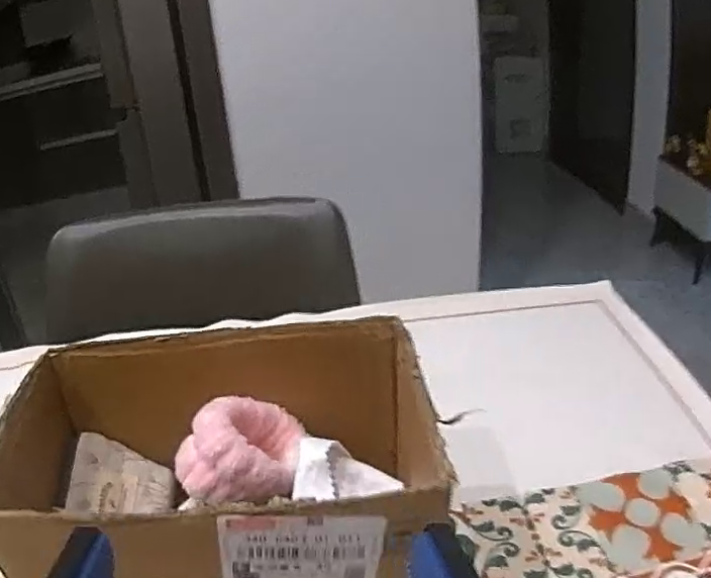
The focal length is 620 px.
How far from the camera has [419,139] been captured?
145.4cm

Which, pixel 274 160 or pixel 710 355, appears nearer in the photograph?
pixel 274 160

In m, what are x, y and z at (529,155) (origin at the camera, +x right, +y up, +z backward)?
(1.060, 0.818, -3.615)

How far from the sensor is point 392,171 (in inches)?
58.33

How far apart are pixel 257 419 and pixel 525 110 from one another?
11.392 ft

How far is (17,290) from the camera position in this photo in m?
2.42

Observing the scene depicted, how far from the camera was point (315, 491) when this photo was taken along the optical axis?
1.087ft

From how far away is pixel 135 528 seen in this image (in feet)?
0.81

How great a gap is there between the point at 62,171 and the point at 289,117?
2.36 metres

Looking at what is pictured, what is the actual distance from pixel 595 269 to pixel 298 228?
1.93 meters

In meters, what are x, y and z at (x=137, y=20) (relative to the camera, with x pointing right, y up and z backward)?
(-0.509, 0.683, -1.382)

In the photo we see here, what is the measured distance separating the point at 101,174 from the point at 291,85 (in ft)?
7.46

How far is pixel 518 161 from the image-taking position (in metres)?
3.51

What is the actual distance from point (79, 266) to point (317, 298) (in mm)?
283

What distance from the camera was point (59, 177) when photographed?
3.20m

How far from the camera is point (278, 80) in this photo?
1342 mm

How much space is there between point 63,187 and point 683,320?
313.6 centimetres

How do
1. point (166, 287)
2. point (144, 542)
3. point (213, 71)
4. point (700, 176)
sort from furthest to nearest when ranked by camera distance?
point (700, 176)
point (213, 71)
point (166, 287)
point (144, 542)

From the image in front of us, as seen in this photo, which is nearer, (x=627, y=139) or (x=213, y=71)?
(x=213, y=71)

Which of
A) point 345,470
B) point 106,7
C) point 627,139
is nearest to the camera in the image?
point 345,470

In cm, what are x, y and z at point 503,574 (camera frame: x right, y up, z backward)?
(10.4, -18.5, -37.8)

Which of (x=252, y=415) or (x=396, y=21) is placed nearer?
(x=252, y=415)

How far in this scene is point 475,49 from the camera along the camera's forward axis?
136.5 centimetres
